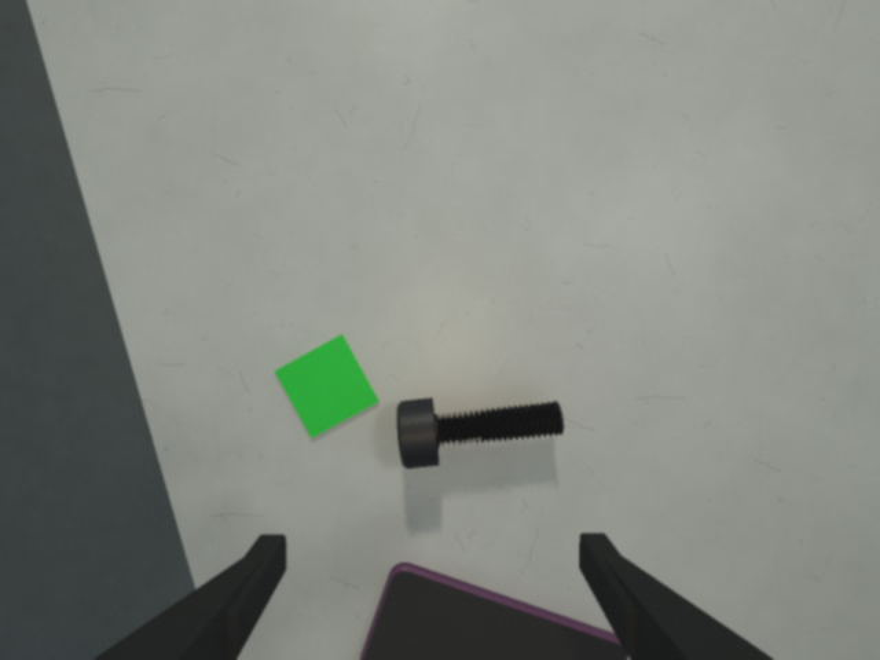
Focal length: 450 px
Question: distance gripper fingertips→the tile? Report lengths in centimetres.
Answer: 14.4

Question: What's the planar correction from the current tool axis to the phone? Report lengths in centimetres. Positive means right and up.
Answer: 2.4, -10.8

Question: hmm, the bolt... left of my hand or right?
Answer: right

Question: If the gripper were to line up with the spot at pixel column 616, row 510, would it shift left or right?
Answer: right

Question: Approach-axis distance from fingertips to the bolt, please. Report lengths in centimetres.
Answer: 9.9

